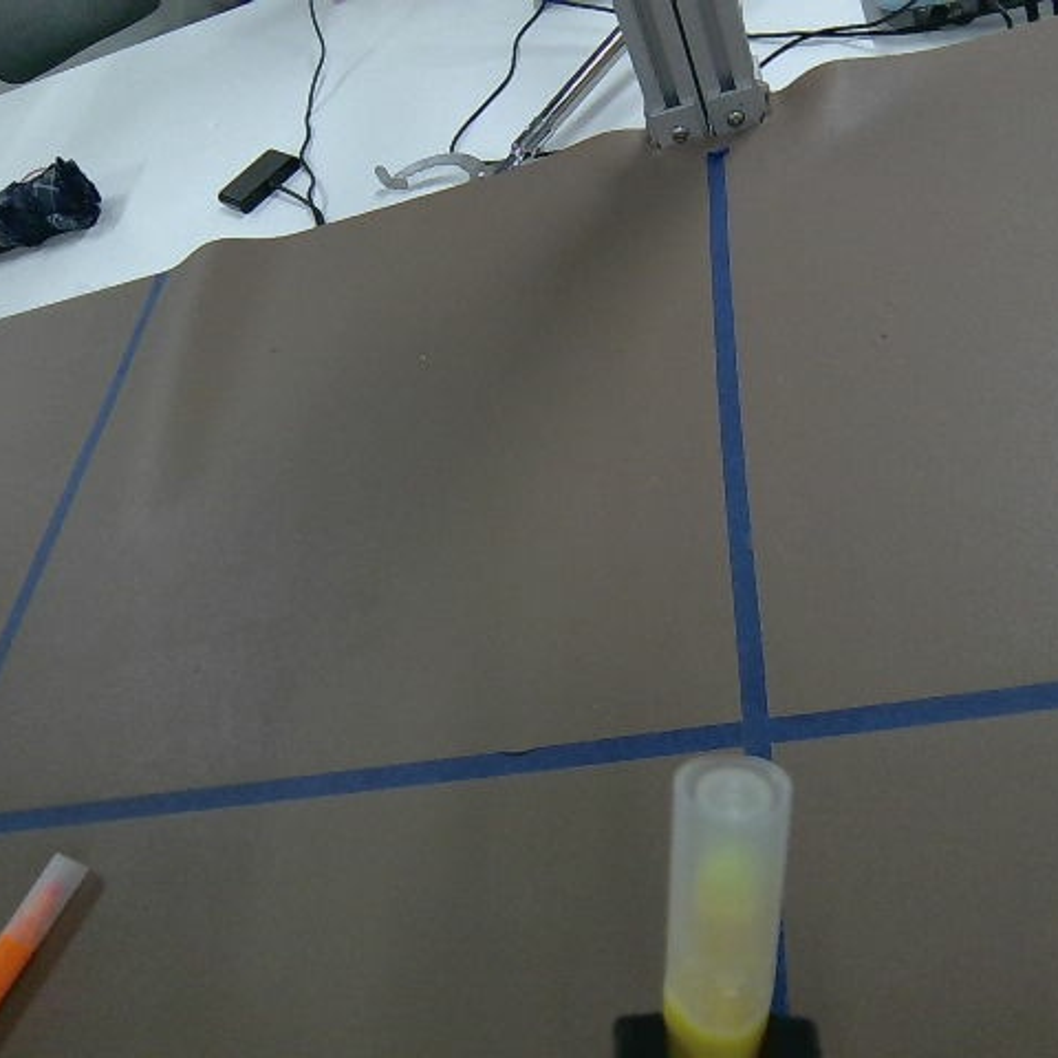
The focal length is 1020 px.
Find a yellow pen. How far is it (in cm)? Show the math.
Pixel: (728, 929)
Edge pixels: (668, 902), (780, 908)
Size in pixels = √((780 − 668)² + (908 − 902)²) = 112 px
True size ≈ 1.8 cm
Distance from the camera = focal length × true size / size in pixels = 1020 × 1.8 / 112 = 16.4 cm
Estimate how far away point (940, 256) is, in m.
0.482
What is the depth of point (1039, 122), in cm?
51.3
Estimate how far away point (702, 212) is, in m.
0.557
